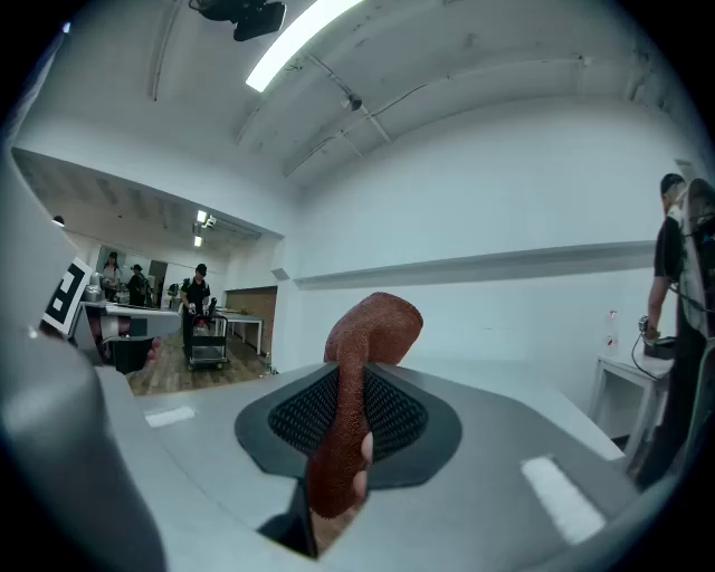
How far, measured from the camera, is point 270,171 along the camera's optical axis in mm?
2027

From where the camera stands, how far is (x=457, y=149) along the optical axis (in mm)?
1090

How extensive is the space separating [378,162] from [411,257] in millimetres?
1193

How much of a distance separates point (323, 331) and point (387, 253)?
116.9 centimetres

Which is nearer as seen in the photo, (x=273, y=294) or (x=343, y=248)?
(x=343, y=248)

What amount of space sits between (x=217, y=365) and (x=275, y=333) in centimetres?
97.9

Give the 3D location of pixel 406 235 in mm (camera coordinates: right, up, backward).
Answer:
(398, 372, -1297)

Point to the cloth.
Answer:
(356, 380)

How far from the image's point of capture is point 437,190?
117.9 cm

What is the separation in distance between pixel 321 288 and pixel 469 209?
5.661ft

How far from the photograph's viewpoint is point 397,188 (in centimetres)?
141.5

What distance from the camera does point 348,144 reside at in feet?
5.480

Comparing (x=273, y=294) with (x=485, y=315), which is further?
(x=273, y=294)

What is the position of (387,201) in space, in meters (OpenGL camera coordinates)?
(0.283, 0.740, -1.464)

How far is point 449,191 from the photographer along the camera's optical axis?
3.655 ft

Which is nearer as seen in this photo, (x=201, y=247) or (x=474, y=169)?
(x=474, y=169)

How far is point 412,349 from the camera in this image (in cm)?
124.9

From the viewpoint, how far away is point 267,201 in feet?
6.635
